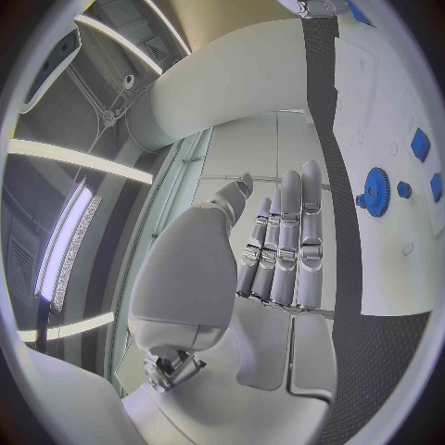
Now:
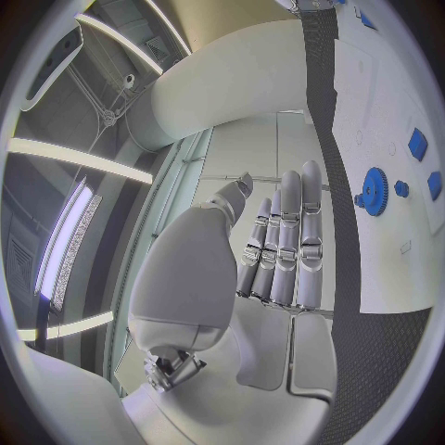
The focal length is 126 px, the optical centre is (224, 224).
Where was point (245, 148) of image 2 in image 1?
[245, 148]
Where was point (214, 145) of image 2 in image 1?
[214, 145]
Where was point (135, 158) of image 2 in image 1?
[135, 158]
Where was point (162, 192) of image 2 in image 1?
[162, 192]
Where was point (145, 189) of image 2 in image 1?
[145, 190]
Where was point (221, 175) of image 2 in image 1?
[221, 175]
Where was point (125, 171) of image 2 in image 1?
[125, 171]
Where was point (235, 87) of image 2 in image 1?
[235, 87]
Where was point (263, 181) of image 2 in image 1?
[263, 181]
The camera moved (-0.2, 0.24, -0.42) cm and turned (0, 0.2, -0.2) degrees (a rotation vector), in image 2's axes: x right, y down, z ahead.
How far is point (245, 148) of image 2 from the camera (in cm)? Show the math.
Same point in image 1: (245, 148)
Lens distortion: too large to triangulate
Depth ≈ 138.2 cm
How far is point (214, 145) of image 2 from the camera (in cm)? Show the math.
Same point in image 1: (214, 145)
Lens distortion: too large to triangulate
Depth ≈ 160.4 cm
